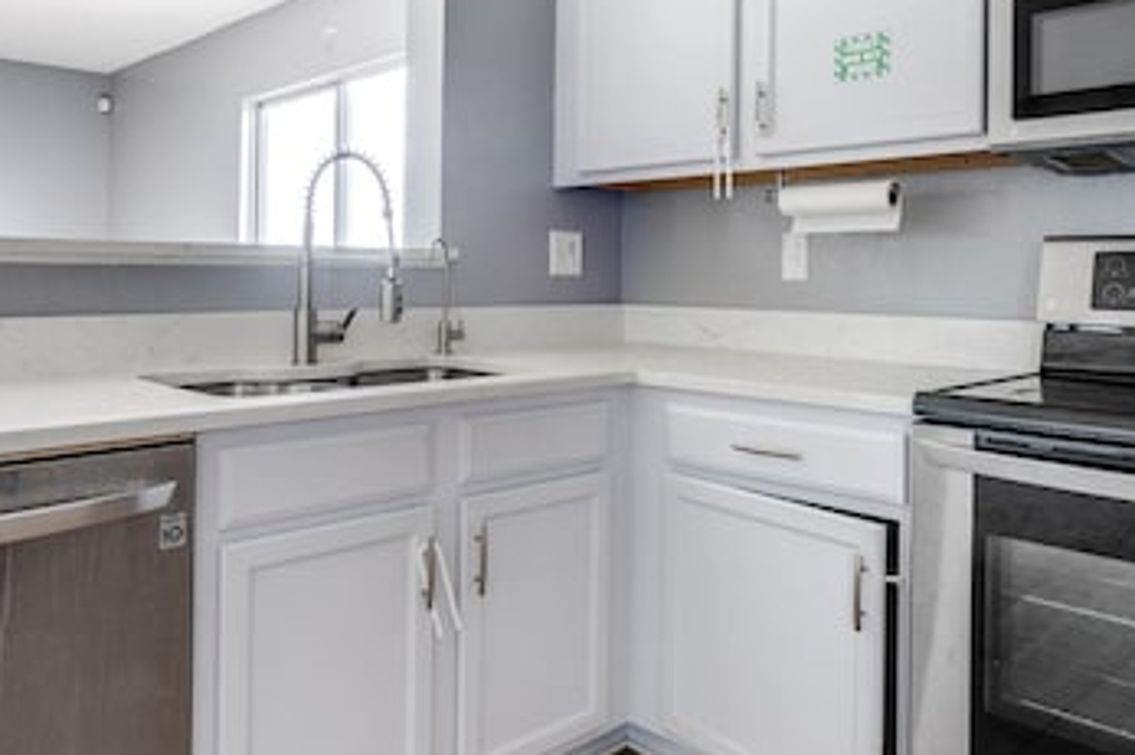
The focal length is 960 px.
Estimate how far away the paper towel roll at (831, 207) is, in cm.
218.2
